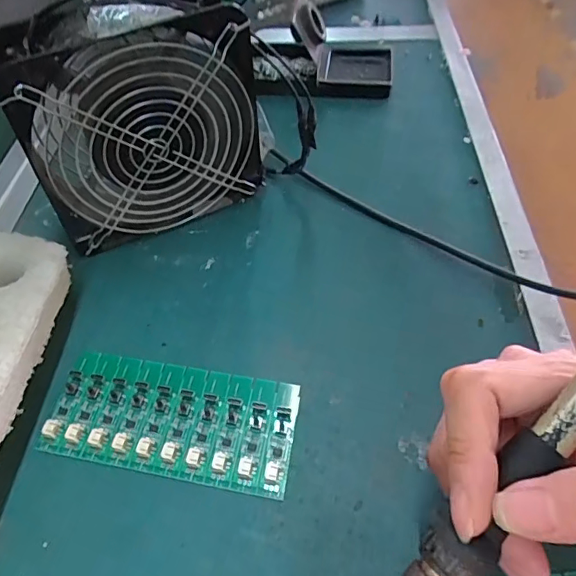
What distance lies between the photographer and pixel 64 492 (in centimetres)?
26.6

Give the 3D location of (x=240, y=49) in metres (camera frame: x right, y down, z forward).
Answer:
(-0.029, -0.148, 0.305)

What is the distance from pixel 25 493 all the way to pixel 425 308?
25.3cm

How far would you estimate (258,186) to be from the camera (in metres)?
0.392

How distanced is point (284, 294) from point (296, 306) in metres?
0.013

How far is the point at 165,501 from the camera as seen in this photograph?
0.264 m

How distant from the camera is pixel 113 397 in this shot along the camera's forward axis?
29.6 cm

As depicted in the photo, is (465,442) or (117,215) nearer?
(465,442)

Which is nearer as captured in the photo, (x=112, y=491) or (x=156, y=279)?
(x=112, y=491)

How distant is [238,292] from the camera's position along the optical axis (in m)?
0.344

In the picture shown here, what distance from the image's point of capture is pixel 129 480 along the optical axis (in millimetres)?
270

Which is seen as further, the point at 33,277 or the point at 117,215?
the point at 117,215

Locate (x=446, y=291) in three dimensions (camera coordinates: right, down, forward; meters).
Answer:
(0.103, 0.002, 0.338)

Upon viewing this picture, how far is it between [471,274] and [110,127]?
9.72 inches

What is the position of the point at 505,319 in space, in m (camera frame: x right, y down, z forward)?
(0.134, 0.019, 0.326)

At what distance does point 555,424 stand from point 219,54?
255 millimetres

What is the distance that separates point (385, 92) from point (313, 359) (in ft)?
0.959

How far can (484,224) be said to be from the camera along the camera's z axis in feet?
1.268

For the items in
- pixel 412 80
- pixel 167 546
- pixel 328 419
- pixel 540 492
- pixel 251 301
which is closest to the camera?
pixel 540 492

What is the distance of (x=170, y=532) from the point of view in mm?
255

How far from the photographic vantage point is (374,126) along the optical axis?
45.5cm

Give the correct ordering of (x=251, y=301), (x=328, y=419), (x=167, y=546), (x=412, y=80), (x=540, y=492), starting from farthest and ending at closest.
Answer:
(x=412, y=80), (x=251, y=301), (x=328, y=419), (x=167, y=546), (x=540, y=492)

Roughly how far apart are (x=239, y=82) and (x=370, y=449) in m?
0.233
